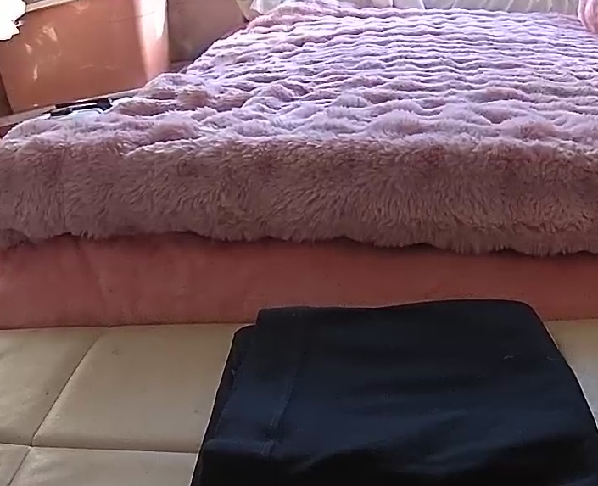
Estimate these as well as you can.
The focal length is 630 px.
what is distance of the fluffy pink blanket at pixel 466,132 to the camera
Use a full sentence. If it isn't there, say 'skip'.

The distance between the lens and the fluffy pink blanket at pixel 466,132 is 59.2cm.

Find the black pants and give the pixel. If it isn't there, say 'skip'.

403,433

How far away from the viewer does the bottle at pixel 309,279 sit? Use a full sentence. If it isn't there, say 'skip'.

skip

